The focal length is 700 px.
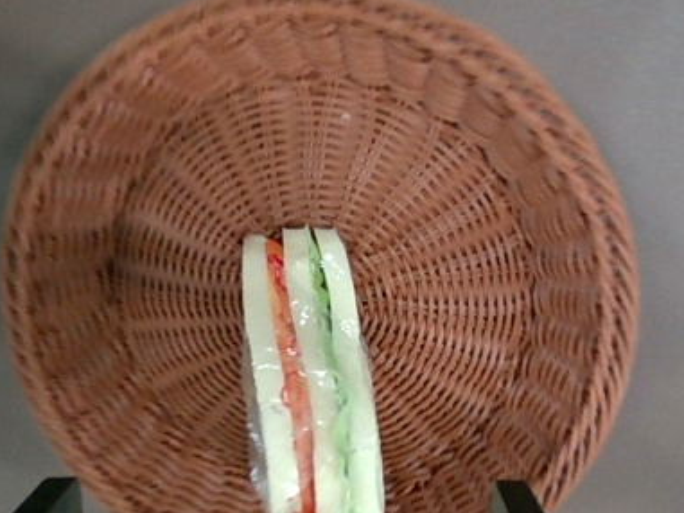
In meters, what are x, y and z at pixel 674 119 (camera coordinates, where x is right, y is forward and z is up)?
(0.158, 0.330, 0.065)

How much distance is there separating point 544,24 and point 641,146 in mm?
75

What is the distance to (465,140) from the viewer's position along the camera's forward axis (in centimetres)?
33.3

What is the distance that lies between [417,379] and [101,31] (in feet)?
0.786

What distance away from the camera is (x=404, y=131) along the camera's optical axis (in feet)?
1.102

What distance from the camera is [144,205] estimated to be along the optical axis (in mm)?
360

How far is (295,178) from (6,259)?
0.471 ft

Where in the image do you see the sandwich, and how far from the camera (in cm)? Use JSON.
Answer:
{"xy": [313, 402], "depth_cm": 28.9}

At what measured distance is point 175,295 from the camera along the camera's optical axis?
368mm

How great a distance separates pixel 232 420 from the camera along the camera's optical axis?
380mm

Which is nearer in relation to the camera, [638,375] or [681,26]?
[681,26]

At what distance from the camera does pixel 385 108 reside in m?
0.335

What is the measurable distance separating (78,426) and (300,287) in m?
0.144

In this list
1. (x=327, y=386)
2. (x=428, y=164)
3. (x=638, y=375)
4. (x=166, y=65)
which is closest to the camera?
(x=327, y=386)

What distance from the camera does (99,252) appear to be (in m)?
0.362

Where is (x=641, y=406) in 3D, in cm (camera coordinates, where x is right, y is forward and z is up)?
(15.8, 36.4, -7.9)

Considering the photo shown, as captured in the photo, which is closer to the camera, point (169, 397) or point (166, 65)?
point (166, 65)

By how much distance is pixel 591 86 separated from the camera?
0.331 metres
